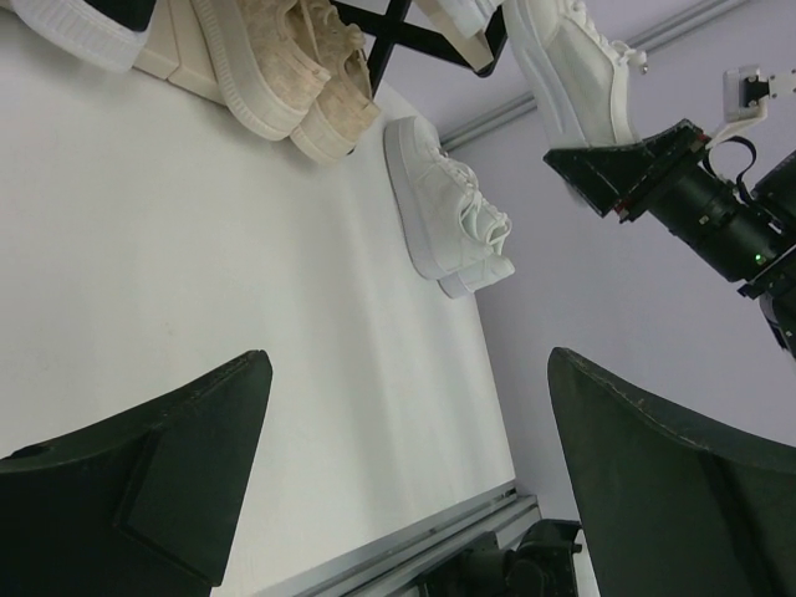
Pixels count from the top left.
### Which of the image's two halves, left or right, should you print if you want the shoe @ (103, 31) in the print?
left

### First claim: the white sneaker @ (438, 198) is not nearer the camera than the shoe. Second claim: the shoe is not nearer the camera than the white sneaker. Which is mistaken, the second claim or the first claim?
the second claim

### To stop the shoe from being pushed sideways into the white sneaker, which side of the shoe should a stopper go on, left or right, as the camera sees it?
right

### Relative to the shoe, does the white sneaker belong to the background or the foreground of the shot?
the background

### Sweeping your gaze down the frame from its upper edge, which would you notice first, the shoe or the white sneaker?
the shoe

